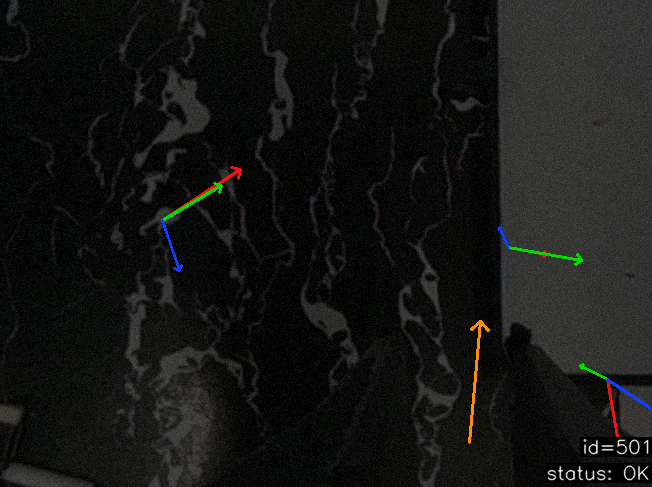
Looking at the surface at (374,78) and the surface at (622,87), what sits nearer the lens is the surface at (622,87).
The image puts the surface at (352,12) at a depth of 50cm.
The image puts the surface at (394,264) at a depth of 49cm.
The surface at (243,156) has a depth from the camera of 49cm.
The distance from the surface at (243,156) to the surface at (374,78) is 9cm.
